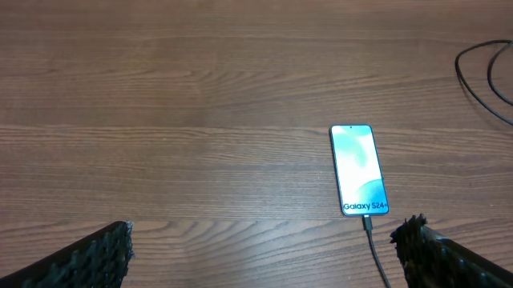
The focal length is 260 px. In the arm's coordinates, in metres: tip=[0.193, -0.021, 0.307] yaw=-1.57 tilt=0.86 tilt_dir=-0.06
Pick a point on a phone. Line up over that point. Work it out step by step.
Phone: at (364, 201)
Spot straight below the gripper: (241, 250)
Offset right in the image ≈ 0.194 m
Offset up in the image ≈ 0.075 m
Image right, in the arm's axes = (cos(yaw), sin(yaw)) = (cos(-1.57), sin(-1.57)) = (0.001, -1.000)
Image up, in the arm's axes = (-sin(yaw), cos(yaw)) = (1.000, 0.001)
Move = offset right × image right + offset up × image up = 0.194 × (0.001, -1.000) + 0.075 × (1.000, 0.001) = (0.075, -0.194) m
Target = tip + move = (0.193, -0.021) + (0.075, -0.194) = (0.268, -0.215) m
Distance to move = √(0.075² + (-0.194)²) = 0.208 m
Lined up to begin with (within 0.02 m)? 0.208 ≥ 0.02, so no
